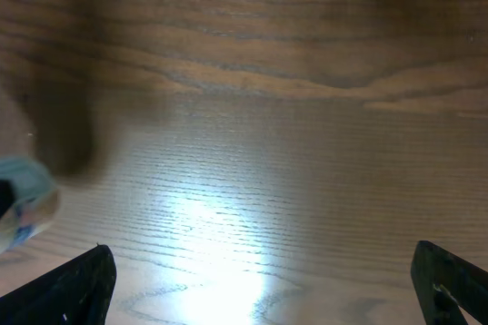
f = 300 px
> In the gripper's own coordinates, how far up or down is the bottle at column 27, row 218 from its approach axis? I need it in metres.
It's 0.050 metres down in the gripper's frame.
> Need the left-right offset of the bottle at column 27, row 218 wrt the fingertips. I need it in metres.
0.162 metres to the left, approximately.
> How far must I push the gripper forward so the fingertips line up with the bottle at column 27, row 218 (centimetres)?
Something like 9.7 centimetres.
